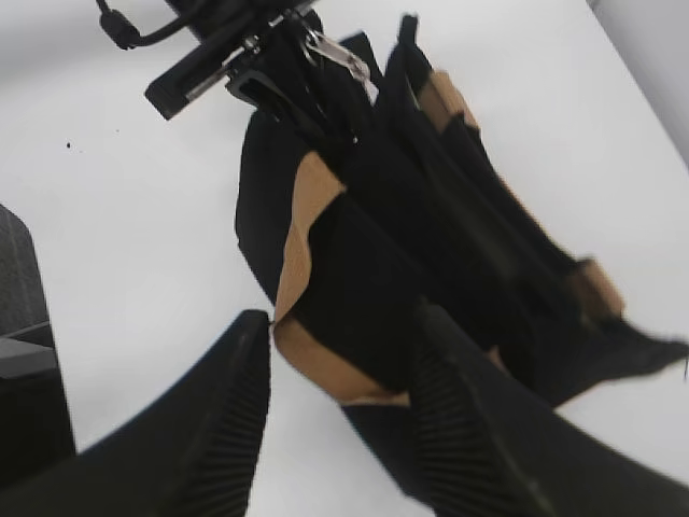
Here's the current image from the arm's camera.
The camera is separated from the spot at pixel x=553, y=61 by 49.6cm.
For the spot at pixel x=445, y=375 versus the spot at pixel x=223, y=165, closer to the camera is the spot at pixel x=445, y=375.
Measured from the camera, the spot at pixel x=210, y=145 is 45.7cm away.
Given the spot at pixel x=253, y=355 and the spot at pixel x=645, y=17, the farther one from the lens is the spot at pixel x=645, y=17.
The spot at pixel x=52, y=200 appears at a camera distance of 43.7cm.
